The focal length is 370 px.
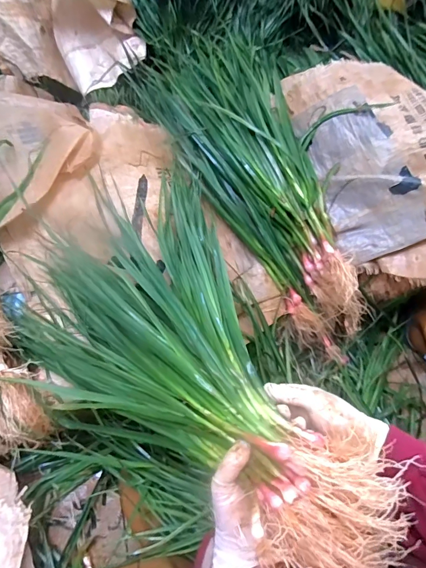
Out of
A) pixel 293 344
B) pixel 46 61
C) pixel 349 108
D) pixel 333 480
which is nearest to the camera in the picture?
pixel 333 480

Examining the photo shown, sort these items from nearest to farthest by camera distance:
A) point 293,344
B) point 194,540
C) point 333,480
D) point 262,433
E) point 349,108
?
point 333,480, point 262,433, point 194,540, point 349,108, point 293,344

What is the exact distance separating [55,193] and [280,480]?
0.55m

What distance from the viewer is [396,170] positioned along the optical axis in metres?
0.62

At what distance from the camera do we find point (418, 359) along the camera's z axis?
785 millimetres

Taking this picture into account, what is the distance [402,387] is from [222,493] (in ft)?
1.76

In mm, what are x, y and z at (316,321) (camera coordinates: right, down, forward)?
(187, 67, 666)

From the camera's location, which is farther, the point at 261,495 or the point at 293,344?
the point at 293,344

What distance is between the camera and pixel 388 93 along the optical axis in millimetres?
642

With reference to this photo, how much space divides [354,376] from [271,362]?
23.9 centimetres

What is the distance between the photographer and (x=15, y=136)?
0.69m

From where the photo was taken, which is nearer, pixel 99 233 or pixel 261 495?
pixel 261 495

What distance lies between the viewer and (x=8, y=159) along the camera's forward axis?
66.3 cm

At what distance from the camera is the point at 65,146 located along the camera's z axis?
2.111 ft

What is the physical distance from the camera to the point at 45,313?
1.949ft

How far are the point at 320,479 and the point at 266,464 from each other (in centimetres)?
5.8

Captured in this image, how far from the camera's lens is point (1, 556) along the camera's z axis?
56.2 centimetres

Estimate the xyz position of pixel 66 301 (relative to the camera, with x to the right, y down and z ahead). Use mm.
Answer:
(-240, 29, 602)

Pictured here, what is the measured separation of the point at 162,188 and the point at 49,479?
0.55 metres

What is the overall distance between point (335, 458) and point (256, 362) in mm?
277

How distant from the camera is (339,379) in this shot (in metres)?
0.69

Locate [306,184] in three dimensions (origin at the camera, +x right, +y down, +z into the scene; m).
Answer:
(0.163, -0.173, 0.643)

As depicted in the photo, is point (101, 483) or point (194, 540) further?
point (101, 483)
